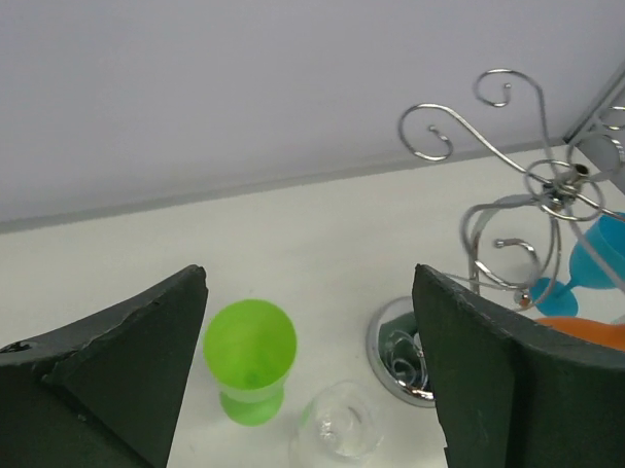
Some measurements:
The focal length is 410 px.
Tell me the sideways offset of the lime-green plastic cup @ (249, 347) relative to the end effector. left by 6.6 cm
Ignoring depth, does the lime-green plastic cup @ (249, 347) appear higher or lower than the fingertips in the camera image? lower
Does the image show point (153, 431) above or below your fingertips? below
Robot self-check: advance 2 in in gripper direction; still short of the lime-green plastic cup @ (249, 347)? yes
